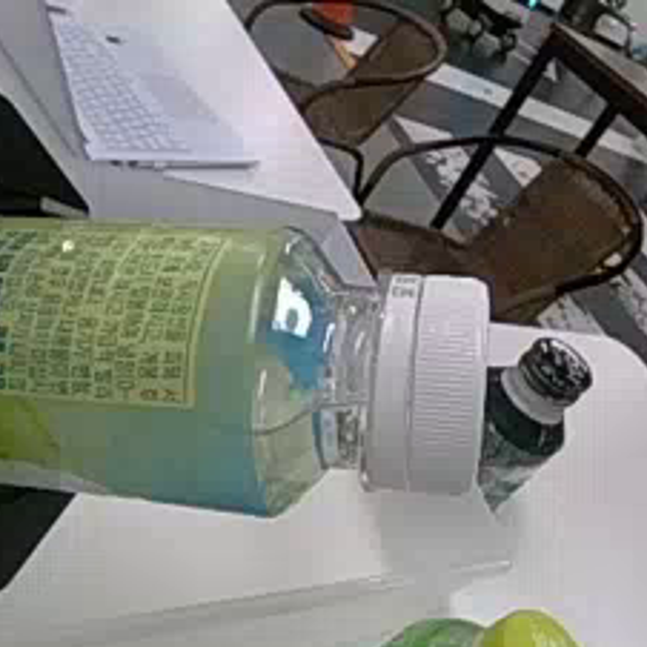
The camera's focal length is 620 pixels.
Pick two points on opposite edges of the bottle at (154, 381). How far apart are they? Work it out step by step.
Actual size ≈ 5.2 cm
Endpoints: (149, 497), (161, 228)
Size in the image = sqrt((161 - 149)^2 + (497 - 228)^2) = 269 px
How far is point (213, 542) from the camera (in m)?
0.314
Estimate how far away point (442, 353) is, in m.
0.112
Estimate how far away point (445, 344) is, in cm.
11.3
